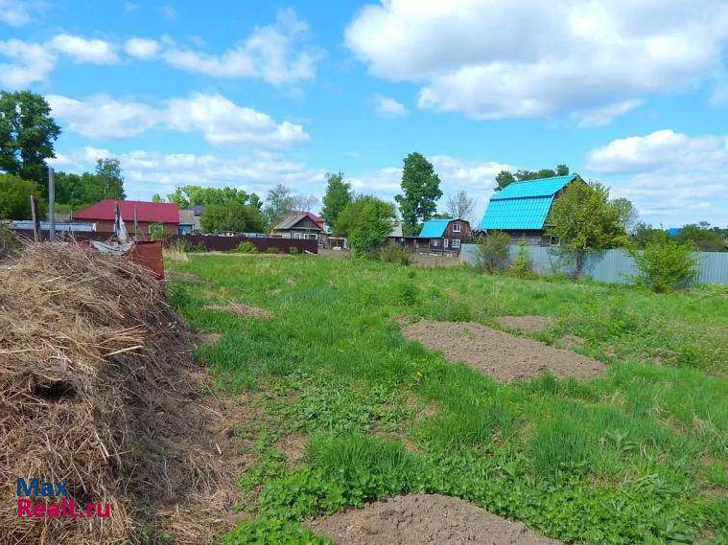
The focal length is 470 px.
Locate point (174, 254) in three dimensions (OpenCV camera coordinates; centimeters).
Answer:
(-1012, -97, 2504)

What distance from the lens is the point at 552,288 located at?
16.4 meters

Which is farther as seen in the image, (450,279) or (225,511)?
(450,279)

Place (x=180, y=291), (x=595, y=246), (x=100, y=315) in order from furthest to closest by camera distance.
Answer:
(x=595, y=246)
(x=180, y=291)
(x=100, y=315)

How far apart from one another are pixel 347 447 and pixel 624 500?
205 cm

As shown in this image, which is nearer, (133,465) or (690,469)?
(133,465)

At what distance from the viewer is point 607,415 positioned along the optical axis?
4743 millimetres

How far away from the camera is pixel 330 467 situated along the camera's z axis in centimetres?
356

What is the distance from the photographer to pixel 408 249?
1347 inches

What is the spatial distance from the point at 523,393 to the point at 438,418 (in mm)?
1342

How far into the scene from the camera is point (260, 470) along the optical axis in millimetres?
3758

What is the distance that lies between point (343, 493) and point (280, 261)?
75.4 ft

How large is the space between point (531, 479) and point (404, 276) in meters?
15.3

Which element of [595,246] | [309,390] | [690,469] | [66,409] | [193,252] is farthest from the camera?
[193,252]

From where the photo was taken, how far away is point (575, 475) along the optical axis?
149 inches

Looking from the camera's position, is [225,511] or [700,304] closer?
[225,511]

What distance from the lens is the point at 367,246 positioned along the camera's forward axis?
3700 centimetres

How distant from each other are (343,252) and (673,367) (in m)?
44.6

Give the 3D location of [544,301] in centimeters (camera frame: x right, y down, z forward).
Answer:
(505, 80, 1321)

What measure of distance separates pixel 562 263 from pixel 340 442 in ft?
77.7

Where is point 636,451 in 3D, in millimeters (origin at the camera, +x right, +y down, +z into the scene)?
(2394, 1576, 4149)

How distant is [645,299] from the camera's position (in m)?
14.5

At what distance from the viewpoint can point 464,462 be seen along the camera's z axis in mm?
3934
